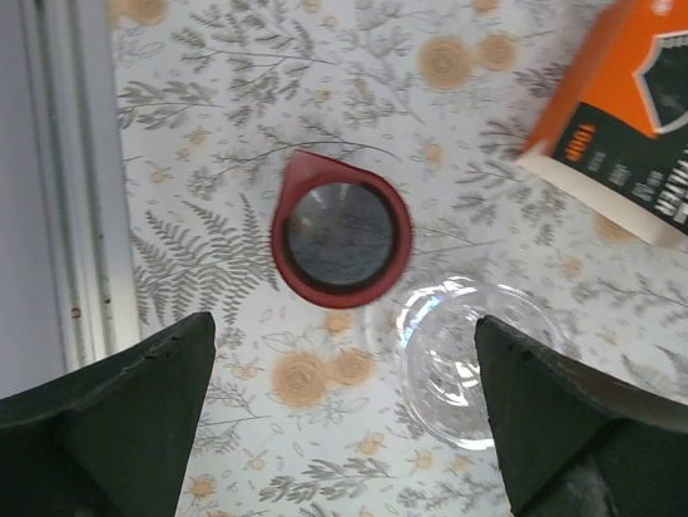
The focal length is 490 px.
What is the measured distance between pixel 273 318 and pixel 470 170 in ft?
0.620

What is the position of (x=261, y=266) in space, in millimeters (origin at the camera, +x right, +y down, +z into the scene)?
(-63, 6, 375)

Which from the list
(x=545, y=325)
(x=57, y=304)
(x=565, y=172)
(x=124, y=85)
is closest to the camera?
(x=565, y=172)

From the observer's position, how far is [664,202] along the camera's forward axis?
12.48 inches

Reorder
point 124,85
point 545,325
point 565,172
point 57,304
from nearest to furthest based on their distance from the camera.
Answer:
1. point 565,172
2. point 124,85
3. point 545,325
4. point 57,304

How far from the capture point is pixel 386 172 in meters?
0.371

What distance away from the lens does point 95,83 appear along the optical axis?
0.368 metres

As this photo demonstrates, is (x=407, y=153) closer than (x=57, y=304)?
Yes

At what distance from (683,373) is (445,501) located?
22.2 cm

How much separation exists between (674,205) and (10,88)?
18.95 inches

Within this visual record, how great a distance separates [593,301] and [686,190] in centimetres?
10.8

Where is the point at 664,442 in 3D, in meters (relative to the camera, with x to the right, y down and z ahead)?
(0.040, 0.023, 0.059)

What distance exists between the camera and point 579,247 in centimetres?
38.1

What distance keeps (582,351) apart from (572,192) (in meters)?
0.128

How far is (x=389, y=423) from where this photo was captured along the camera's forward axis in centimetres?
39.0

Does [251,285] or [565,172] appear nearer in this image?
[565,172]

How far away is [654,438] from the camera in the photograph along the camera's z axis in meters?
0.061

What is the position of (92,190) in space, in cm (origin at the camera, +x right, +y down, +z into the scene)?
(-19.6, -5.3, 38.1)

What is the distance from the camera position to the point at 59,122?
385 mm

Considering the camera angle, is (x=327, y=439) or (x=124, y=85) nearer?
(x=124, y=85)

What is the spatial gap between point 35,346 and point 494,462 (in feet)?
1.241

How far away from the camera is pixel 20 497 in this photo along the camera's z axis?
62mm

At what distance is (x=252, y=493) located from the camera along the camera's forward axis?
392 mm
